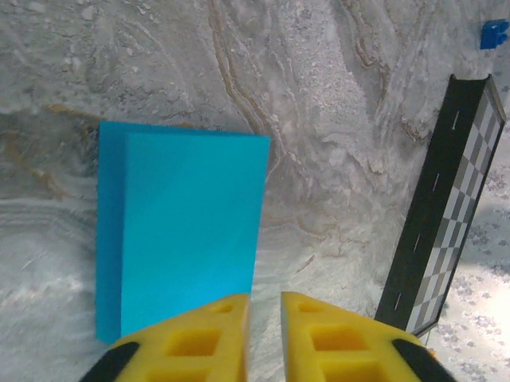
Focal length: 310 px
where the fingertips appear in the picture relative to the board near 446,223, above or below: Below.
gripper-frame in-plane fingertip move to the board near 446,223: 0.24 m to the right and 0.14 m down.
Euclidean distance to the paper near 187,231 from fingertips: 0.06 m.
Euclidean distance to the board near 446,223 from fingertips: 0.39 m.
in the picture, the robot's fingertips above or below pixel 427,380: Above.
